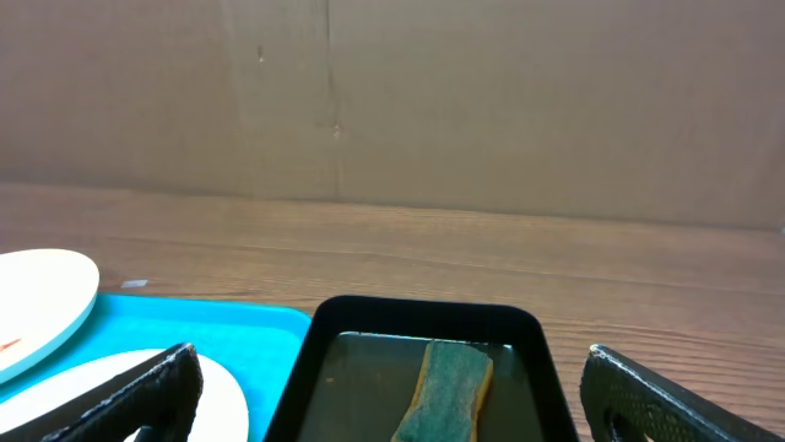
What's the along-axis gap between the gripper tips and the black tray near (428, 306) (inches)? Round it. 8 in
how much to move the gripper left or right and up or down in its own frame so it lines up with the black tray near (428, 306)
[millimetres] 33 mm to the right, 142 mm down
